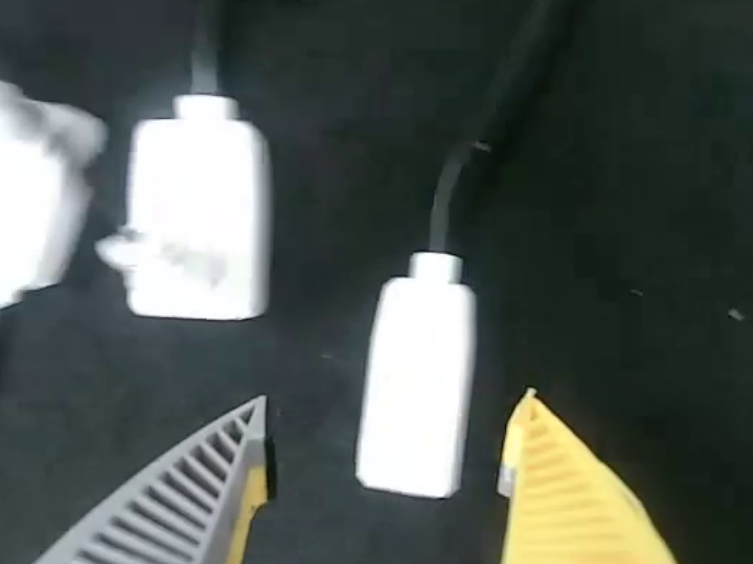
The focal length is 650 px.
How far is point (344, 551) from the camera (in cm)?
17.7
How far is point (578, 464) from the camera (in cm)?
10.4
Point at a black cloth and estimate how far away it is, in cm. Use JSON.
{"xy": [616, 244], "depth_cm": 16.8}
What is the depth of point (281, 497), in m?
0.18
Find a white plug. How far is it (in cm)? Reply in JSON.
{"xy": [425, 342], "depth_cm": 14.5}
